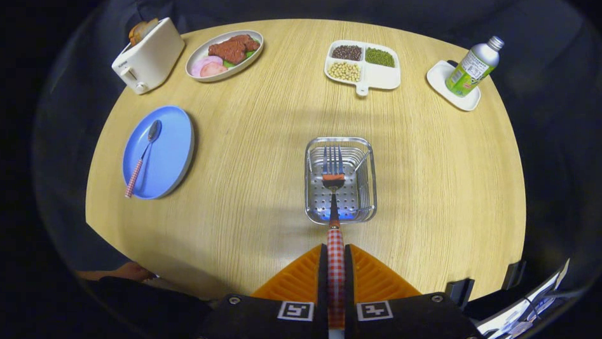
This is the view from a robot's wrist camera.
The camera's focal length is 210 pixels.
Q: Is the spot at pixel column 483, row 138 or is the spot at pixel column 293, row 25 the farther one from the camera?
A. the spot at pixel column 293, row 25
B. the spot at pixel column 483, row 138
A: A. the spot at pixel column 293, row 25
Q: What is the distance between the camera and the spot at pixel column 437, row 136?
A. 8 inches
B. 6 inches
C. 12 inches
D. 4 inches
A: C. 12 inches
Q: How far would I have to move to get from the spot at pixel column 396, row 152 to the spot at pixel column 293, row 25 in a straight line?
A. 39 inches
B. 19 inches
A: B. 19 inches
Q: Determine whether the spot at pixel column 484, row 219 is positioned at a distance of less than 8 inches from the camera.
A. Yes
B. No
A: B. No
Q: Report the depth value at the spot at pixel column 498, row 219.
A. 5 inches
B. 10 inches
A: B. 10 inches
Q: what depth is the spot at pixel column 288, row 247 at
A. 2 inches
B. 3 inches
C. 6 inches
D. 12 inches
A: D. 12 inches
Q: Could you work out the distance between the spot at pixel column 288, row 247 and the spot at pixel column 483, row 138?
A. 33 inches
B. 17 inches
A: B. 17 inches
